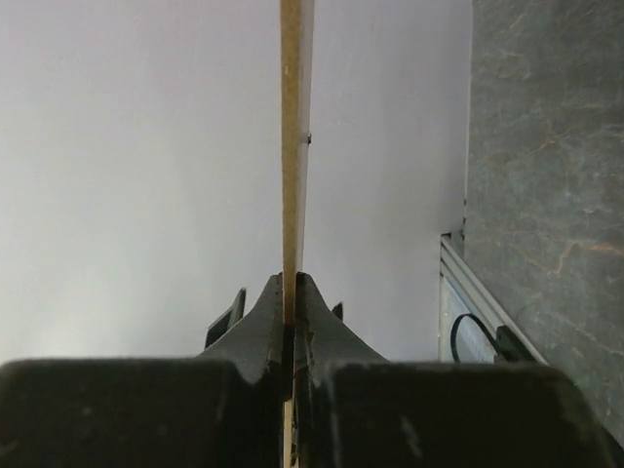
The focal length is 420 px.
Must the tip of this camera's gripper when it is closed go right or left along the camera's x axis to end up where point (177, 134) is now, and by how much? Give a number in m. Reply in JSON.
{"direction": "left", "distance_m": 0.184}

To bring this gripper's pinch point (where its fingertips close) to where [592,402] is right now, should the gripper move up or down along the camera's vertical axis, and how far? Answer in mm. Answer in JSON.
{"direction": "down", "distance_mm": 131}

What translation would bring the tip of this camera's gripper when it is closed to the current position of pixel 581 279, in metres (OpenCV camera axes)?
(0.238, 0.022, 0.218)

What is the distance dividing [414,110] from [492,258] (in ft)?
0.773

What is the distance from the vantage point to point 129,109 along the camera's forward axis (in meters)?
0.572

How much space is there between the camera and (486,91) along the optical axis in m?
0.482

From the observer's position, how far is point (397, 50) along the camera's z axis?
572 mm

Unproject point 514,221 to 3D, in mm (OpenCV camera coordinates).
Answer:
(219, -13, 465)

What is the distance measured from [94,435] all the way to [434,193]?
0.681 meters

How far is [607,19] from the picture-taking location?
0.296 meters

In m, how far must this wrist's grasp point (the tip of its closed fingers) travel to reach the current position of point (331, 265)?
0.572

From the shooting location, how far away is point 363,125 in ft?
2.015

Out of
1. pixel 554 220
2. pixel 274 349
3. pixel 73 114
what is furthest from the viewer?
pixel 73 114

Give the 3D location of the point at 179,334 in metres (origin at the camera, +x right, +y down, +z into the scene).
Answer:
(-0.239, 0.182, 0.750)

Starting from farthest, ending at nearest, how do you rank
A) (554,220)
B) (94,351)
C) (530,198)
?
1. (94,351)
2. (530,198)
3. (554,220)

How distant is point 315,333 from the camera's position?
0.296ft

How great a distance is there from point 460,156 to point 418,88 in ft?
0.415

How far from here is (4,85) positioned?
1.778 ft

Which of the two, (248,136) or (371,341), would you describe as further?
(371,341)

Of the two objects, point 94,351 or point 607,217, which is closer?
point 607,217

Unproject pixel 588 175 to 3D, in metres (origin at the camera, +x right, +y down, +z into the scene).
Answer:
(0.217, -0.046, 0.338)

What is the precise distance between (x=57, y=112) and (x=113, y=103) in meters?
0.080

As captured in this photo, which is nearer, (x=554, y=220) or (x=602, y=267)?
(x=602, y=267)

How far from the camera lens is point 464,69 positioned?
0.593 meters

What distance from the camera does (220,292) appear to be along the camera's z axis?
719 mm

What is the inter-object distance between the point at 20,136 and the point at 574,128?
66.3 centimetres

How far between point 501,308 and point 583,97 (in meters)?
0.283
